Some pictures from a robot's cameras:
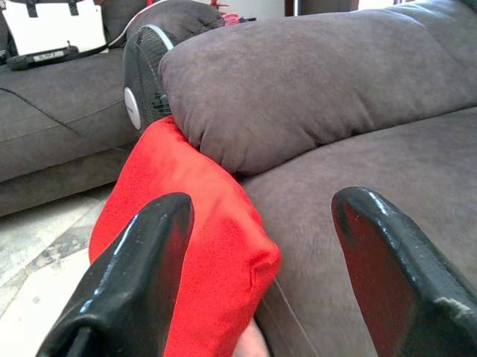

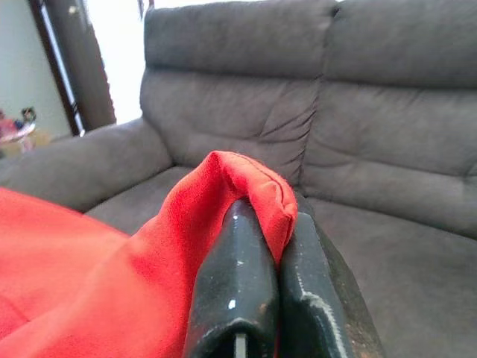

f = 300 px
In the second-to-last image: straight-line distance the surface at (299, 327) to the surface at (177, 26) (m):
0.845
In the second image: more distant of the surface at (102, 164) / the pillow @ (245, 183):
surface at (102, 164)
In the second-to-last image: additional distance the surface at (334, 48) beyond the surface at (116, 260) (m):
0.359
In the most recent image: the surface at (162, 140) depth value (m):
1.064
